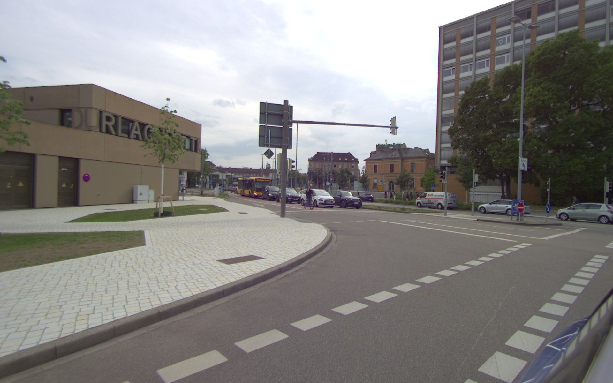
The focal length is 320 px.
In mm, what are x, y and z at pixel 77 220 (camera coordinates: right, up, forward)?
(-9743, -1358, 13721)

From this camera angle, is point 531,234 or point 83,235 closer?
point 83,235

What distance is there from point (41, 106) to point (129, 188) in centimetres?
734

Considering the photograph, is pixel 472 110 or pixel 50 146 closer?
pixel 50 146

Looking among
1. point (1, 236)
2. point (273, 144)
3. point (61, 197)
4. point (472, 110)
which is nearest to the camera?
point (1, 236)

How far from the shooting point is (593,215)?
942 inches

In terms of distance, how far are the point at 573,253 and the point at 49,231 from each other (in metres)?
15.6

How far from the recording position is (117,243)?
857cm

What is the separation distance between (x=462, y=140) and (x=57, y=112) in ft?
149

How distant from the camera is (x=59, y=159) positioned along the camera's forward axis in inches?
728

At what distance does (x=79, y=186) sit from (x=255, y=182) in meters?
28.0

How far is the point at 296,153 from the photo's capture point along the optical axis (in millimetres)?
51566

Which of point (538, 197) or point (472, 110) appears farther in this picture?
point (538, 197)

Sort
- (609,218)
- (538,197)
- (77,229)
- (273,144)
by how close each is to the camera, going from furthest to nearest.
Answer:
(538,197) → (609,218) → (273,144) → (77,229)

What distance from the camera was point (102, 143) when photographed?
20906mm

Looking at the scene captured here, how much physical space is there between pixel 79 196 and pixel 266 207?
12.1 meters

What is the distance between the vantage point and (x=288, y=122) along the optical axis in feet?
58.3

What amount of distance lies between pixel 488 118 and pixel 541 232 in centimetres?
3081

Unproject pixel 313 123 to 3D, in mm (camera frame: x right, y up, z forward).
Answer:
(615, 3586, 18246)

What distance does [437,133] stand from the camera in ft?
235

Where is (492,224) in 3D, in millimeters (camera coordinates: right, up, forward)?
(9655, -1775, 16066)

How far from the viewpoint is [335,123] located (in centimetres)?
1871

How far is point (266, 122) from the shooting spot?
17.2m
